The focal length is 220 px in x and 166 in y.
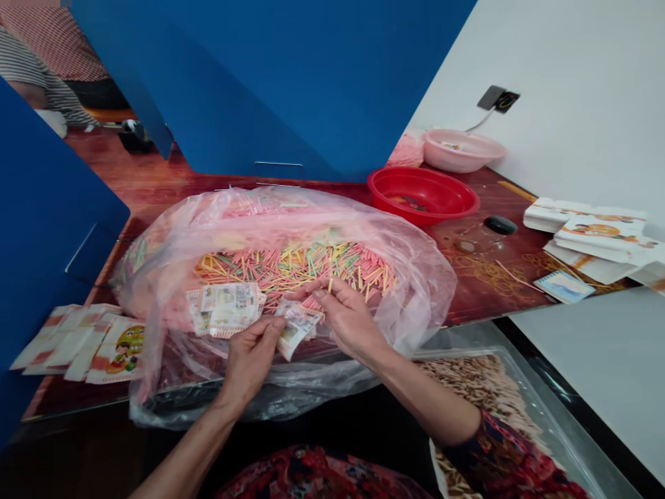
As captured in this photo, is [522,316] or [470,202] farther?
[522,316]

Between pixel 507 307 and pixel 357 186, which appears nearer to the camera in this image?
pixel 507 307

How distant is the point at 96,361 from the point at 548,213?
3.632ft

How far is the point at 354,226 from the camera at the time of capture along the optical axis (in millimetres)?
471

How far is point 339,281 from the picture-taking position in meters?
0.291

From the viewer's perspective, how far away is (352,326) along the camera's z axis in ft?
0.805

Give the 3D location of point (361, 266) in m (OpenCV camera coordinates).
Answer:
(0.061, 0.050, 0.486)

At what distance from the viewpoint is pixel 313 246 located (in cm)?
47.1

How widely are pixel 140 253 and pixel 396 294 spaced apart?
49.7 centimetres

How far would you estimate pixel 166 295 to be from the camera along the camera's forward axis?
300 millimetres

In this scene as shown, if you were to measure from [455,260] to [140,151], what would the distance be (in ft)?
3.665

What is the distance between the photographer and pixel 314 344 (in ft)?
1.223

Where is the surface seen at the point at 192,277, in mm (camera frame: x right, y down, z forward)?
(-251, 68, 365)

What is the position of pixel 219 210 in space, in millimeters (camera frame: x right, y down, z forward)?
(-225, -103, 410)

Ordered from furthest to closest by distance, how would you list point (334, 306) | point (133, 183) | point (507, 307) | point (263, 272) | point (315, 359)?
point (133, 183) > point (507, 307) > point (263, 272) > point (315, 359) > point (334, 306)

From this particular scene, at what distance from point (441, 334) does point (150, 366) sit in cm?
120.0

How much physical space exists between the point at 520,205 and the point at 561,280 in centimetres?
44.8

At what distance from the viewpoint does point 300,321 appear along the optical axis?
29.7 centimetres

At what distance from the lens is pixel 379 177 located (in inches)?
25.47

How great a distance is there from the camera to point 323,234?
0.488 meters

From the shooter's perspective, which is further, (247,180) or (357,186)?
(357,186)

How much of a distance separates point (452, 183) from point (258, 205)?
0.586 m

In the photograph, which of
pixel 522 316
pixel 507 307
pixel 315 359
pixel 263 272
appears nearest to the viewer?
pixel 315 359
